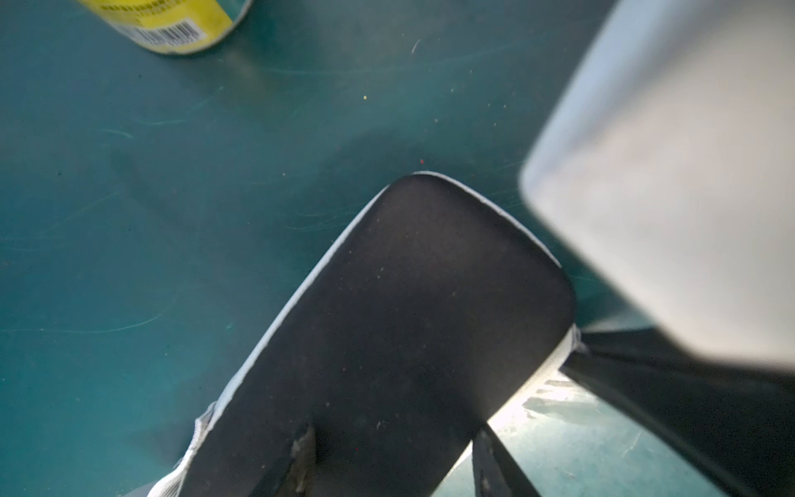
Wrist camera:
<question>Tell me the end-effector-frame translation to the black case at (408,280). [cm] Return JSON. Use signs: + is right and down and forward.</question>
<answer>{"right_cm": 0.5, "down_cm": -4.1, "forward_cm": 1.8}</answer>
<question>What's the approach-axis offset to the round can at (172,21) from the fingertips in cm? Return JSON.</question>
<answer>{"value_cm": 5.1}</answer>
<question>Need to align with the round can at (172,21): what's my horizontal and vertical correction in cm? Return JSON. Use signs: + is right and down.</question>
<answer>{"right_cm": -7.1, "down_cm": -11.3}</answer>
